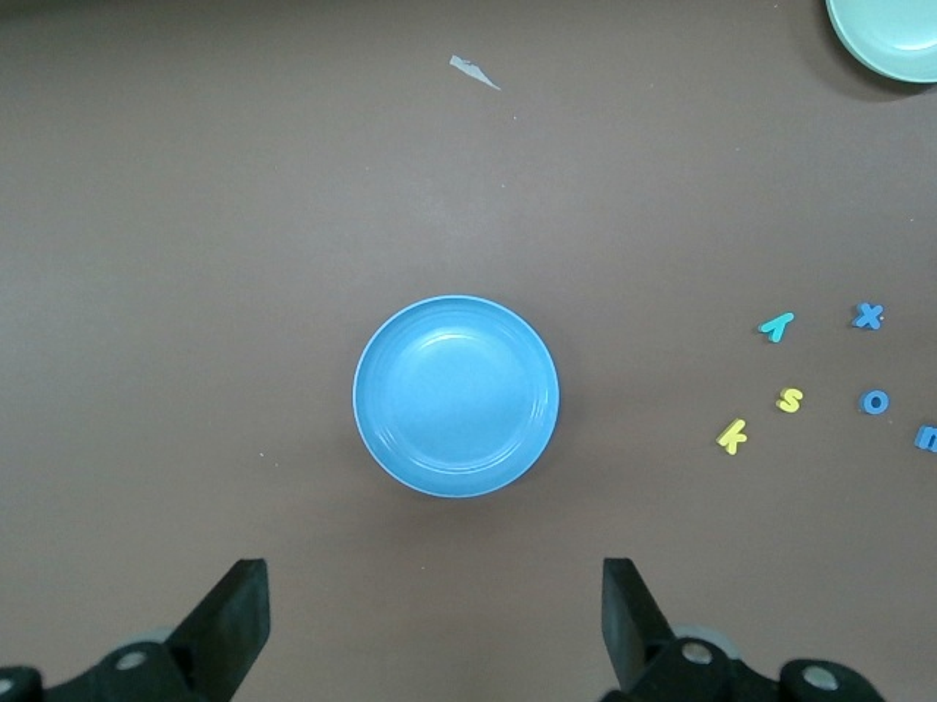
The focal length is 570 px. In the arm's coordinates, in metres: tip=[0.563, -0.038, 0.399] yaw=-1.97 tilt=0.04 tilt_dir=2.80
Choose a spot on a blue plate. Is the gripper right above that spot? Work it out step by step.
Blue plate: pixel (456, 397)
Going straight down, the gripper lands at: (461, 368)
Error right in the picture ≈ -0.007 m
Error up in the picture ≈ -0.028 m
Picture right, in the arm's axes = (cos(yaw), sin(yaw)) = (cos(-1.97), sin(-1.97)) = (-0.389, -0.921)
Picture up, in the arm's axes = (-sin(yaw), cos(yaw)) = (0.921, -0.389)
Move = error right × picture right + error up × picture up = -0.007 × (-0.389, -0.921) + (-0.028) × (0.921, -0.389) = (-0.023, 0.017) m
Goal = tip + move = (0.563, -0.038) + (-0.023, 0.017) = (0.540, -0.021) m
Distance to move = √((-0.023)² + 0.017²) = 0.029 m
Lined up (within 0.02 m)? 0.029 ≥ 0.02, so no
